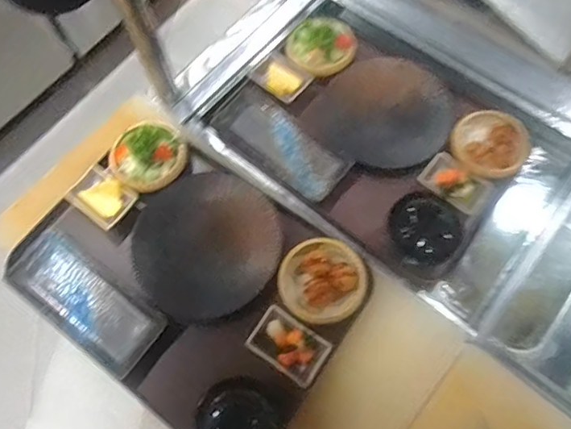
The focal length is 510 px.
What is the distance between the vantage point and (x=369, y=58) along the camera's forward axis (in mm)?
808

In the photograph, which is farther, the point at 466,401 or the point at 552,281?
the point at 552,281

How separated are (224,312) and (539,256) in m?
0.434

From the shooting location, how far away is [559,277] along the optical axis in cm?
73.0

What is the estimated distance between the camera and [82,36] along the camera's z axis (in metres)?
1.576

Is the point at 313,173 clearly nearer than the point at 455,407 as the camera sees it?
No

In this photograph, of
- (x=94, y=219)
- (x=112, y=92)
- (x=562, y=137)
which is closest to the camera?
(x=94, y=219)

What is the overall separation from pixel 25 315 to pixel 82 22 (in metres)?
0.901

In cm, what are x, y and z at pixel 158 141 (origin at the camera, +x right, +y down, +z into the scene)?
(-17.7, -10.2, 70.8)

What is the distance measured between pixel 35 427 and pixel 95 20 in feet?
3.891

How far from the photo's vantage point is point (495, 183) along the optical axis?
71.0 centimetres

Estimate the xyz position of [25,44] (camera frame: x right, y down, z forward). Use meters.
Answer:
(-0.777, -0.507, 1.499)

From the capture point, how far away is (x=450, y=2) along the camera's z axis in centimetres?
181.3

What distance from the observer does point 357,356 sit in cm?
73.2

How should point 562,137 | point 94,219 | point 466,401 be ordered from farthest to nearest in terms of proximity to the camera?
point 562,137
point 94,219
point 466,401

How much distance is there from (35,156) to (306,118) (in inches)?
49.99

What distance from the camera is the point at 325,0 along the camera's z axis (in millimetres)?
868

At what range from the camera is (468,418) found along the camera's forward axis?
625mm

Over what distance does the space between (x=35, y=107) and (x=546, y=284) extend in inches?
59.91

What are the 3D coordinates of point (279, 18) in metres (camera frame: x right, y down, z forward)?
(-0.011, -0.339, 0.863)

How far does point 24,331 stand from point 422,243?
4.336 feet

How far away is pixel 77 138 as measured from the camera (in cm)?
177.3
